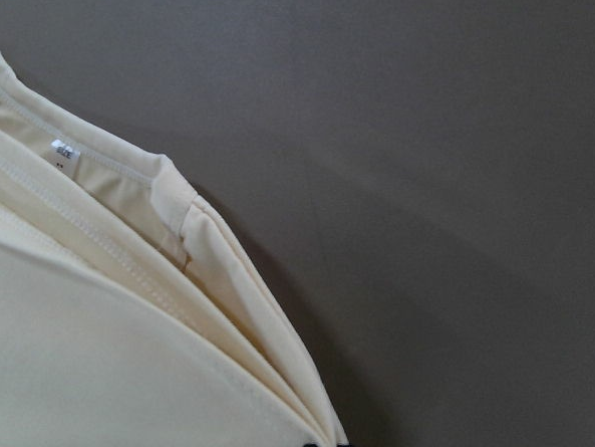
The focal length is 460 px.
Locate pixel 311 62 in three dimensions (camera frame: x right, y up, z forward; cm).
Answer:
(0.6, 7.4, 21.3)

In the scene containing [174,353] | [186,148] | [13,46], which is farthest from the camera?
[13,46]

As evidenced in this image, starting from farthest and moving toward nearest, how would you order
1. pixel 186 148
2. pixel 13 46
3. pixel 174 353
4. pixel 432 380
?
pixel 13 46
pixel 186 148
pixel 432 380
pixel 174 353

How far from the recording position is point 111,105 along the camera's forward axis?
0.783 ft

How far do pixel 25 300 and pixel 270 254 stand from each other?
0.344 feet

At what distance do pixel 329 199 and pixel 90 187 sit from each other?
4.50 inches

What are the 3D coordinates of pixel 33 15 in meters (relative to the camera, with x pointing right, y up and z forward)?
(-0.146, 0.115, 0.252)

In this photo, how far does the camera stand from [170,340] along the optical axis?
0.174 meters

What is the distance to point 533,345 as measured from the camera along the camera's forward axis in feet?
0.619

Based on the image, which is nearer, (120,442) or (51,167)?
(120,442)

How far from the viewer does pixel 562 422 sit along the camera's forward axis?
0.186 m

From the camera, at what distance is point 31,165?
212mm

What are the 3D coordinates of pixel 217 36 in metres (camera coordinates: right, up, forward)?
(-0.039, 0.091, 0.225)

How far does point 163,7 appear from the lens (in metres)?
0.232

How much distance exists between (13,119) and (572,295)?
0.901 feet

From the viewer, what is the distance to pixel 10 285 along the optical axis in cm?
19.3

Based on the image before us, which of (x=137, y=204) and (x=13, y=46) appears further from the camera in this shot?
(x=13, y=46)

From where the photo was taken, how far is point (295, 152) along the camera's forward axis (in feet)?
0.702

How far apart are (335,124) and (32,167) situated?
5.54 inches

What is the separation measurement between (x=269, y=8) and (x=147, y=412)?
0.184 m

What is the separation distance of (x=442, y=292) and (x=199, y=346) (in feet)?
0.336

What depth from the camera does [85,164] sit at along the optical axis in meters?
0.223

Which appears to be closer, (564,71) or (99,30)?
(564,71)
